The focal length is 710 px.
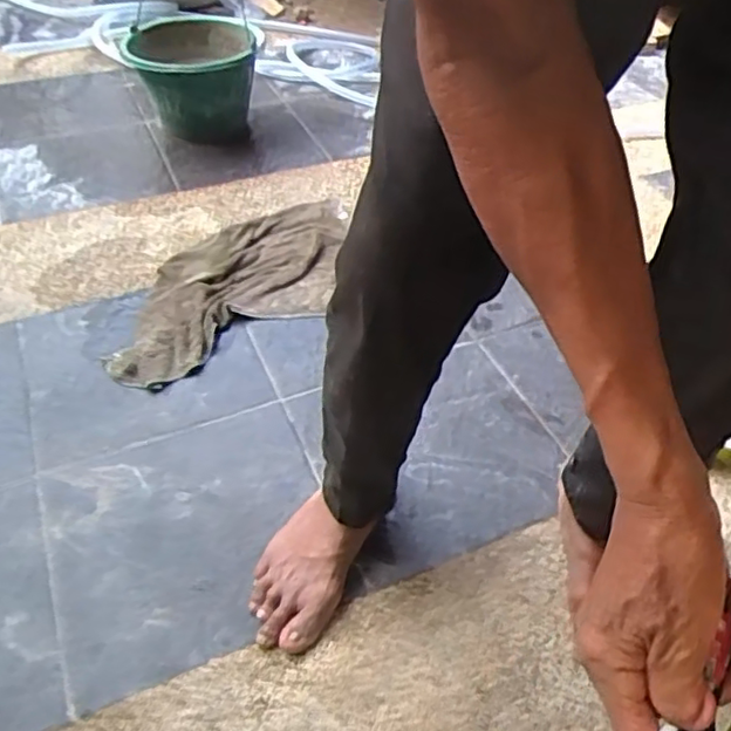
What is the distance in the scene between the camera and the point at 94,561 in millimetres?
785

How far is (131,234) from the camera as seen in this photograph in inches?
47.49

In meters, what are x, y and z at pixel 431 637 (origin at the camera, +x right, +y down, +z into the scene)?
(0.068, 0.272, 0.729)

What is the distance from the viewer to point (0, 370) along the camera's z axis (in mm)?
972

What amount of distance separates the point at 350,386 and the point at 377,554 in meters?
0.31

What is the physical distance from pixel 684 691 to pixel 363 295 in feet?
0.92

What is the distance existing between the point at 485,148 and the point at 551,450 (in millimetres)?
644

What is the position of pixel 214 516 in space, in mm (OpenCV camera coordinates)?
(-169, 169, 828)

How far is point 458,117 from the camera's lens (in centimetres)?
31.6

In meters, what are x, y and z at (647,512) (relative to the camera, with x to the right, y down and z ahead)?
(0.131, 0.067, 0.328)

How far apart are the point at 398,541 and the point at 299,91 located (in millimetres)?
1185

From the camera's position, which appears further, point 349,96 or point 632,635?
point 349,96

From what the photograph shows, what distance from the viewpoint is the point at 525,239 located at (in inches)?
12.77

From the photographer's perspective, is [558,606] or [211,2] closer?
[558,606]

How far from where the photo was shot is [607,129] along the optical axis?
1.080 feet

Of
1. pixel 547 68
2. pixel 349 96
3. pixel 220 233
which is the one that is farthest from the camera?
pixel 349 96

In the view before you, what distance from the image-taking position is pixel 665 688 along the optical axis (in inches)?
12.91

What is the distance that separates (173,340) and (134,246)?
0.916 ft

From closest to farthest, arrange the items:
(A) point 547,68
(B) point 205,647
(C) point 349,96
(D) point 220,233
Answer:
(A) point 547,68, (B) point 205,647, (D) point 220,233, (C) point 349,96

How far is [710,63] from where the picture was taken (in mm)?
405

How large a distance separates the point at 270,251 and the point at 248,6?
3.644 feet

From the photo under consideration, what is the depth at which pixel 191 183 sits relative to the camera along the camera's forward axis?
132.7 cm

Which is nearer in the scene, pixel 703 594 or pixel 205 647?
pixel 703 594
